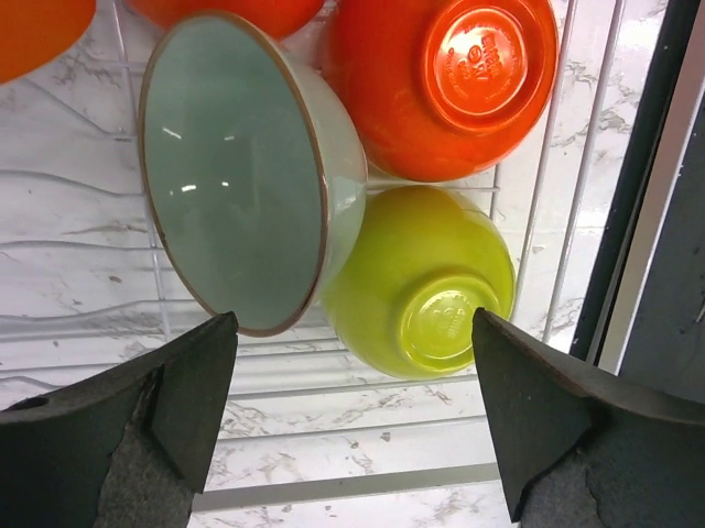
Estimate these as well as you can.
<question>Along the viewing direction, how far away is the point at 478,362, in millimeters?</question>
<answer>Close to 141 mm.</answer>
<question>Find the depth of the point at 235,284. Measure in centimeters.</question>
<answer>About 18.7 cm.</answer>
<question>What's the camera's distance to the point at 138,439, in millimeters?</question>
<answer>It's 82 mm away.</answer>
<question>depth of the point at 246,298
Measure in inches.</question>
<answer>That's 7.1 in.</answer>
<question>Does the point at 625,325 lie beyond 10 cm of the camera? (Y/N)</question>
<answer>Y</answer>
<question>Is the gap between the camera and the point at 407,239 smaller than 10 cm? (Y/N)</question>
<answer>N</answer>
